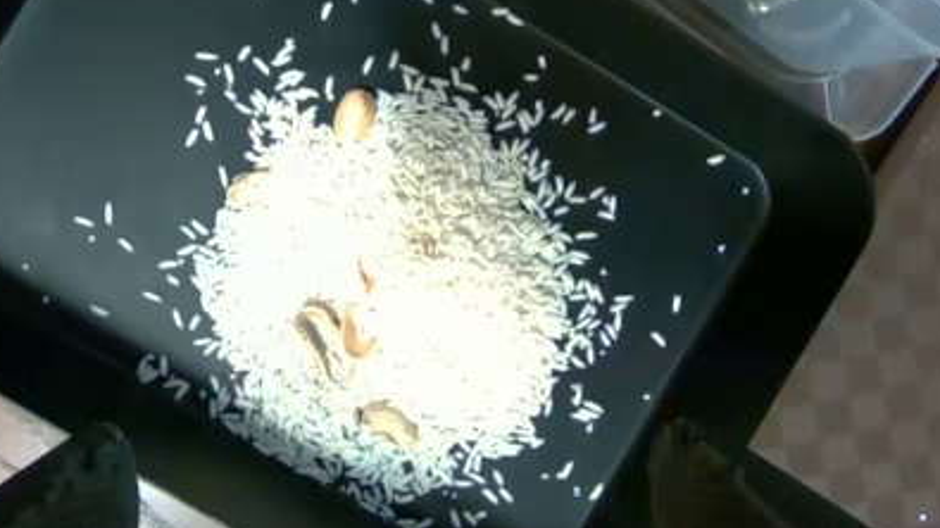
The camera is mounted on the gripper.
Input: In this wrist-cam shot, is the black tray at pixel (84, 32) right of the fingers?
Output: No.
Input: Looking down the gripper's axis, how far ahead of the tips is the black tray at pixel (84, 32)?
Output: 17.7 centimetres.
